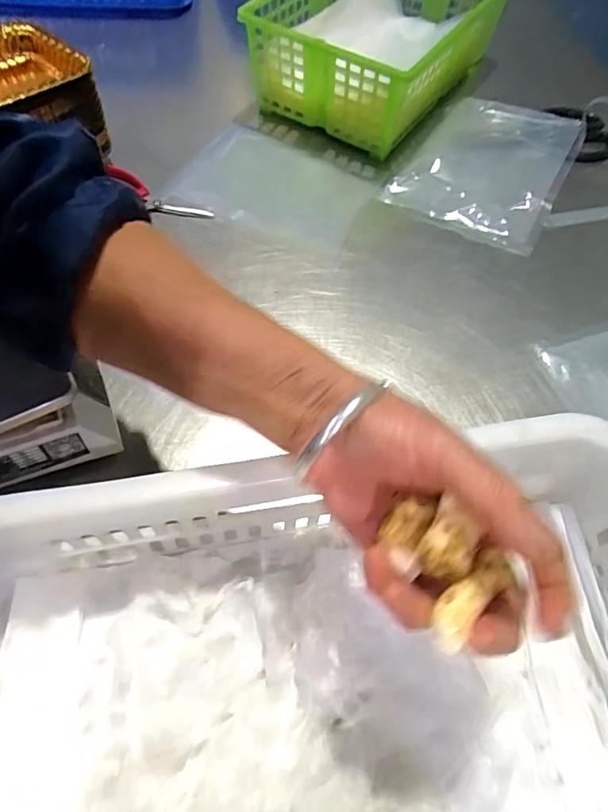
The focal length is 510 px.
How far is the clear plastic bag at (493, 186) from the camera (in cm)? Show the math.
Edges: (387, 181), (536, 242)
True span ≈ 18.9 cm
Span in the image = √((536 - 387)² + (242 - 181)²) = 161 px
Depth = focal length · true span / span in the image = 510 · 18.9 / 161 = 59.9 cm
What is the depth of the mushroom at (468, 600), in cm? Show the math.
Edges: (506, 555), (437, 643)
True span ≈ 4.5 cm
Span in the image = √((506 - 437)² + (643 - 555)²) = 112 px
Depth = focal length · true span / span in the image = 510 · 4.5 / 112 = 20.5 cm
